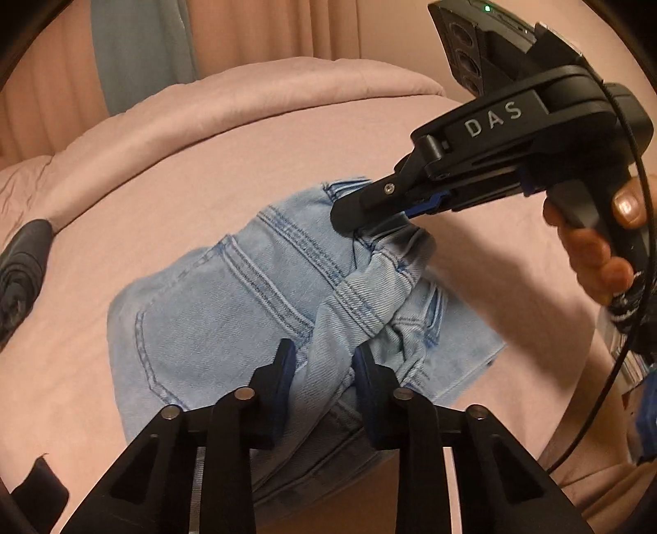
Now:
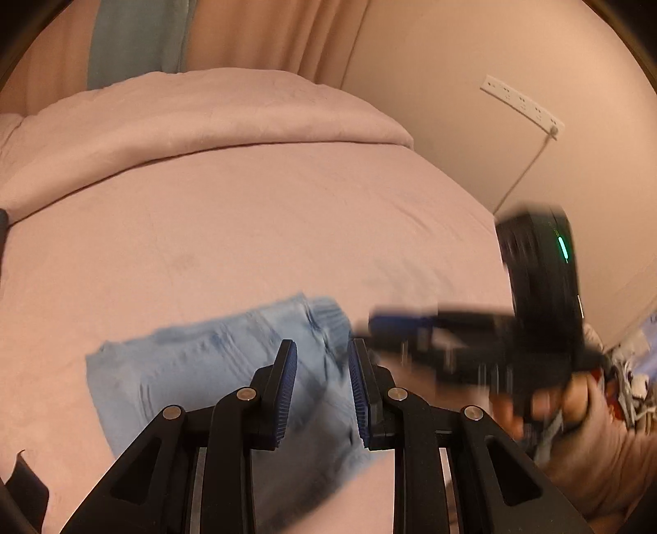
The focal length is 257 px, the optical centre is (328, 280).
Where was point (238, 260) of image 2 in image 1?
[280, 190]
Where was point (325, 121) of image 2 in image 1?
[349, 80]
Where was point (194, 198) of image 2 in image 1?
[232, 157]
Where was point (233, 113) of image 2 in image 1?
[256, 88]
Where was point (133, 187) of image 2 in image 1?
[171, 166]
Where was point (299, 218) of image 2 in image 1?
[340, 152]
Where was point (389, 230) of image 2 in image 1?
hidden
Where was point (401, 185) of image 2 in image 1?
hidden
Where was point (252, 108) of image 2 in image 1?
[274, 81]
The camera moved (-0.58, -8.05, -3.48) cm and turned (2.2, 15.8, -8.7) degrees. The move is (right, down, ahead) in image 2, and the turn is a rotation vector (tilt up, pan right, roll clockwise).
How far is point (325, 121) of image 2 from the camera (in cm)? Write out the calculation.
In image 1: (349, 80)
Lens distortion: too large to triangulate
Depth ≈ 57.1 cm
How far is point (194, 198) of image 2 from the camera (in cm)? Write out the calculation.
In image 1: (232, 157)
Lens distortion: too large to triangulate
Depth ≈ 34.0 cm
